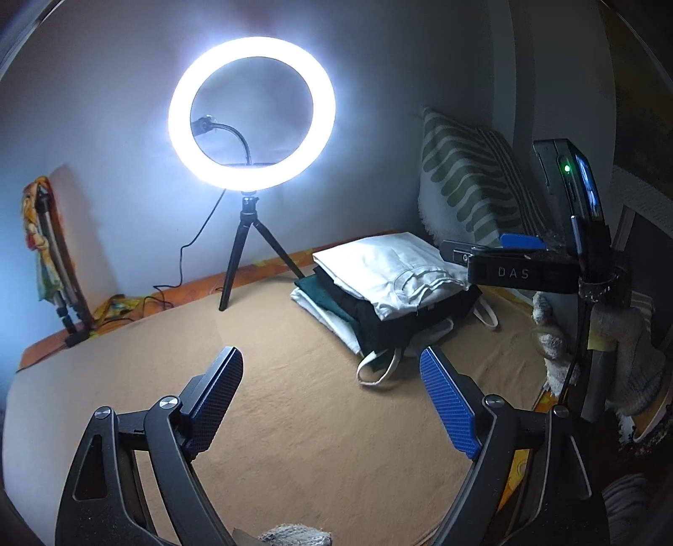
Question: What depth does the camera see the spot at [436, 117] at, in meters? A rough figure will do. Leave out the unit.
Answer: 0.61

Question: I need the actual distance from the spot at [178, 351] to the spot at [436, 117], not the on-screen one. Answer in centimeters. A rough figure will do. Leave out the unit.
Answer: 86

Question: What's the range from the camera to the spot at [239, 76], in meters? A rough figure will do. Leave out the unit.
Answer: 0.34

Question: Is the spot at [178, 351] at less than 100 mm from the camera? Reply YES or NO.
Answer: NO.

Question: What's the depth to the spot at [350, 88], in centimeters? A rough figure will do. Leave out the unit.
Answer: 51

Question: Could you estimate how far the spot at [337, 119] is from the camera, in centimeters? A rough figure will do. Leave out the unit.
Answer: 54

